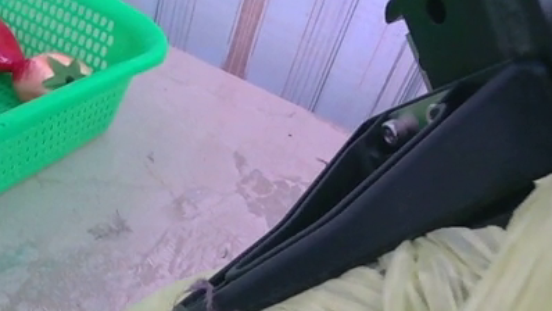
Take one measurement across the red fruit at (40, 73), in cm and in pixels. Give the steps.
Physical span ≈ 5.2 cm
Endpoints: (14, 85), (75, 59)
Span in pixels = √((75 − 14)² + (85 − 59)²) = 66 px
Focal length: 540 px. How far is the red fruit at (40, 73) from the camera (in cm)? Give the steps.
Depth = focal length × physical span ÷ span in pixels = 540 × 5.2 ÷ 66 = 42.5 cm
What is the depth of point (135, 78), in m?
0.580
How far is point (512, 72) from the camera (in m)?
0.095
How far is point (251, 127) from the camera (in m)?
0.597
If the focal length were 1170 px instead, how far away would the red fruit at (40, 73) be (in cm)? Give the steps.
Depth = focal length × physical span ÷ span in pixels = 1170 × 5.2 ÷ 66 = 92.2 cm
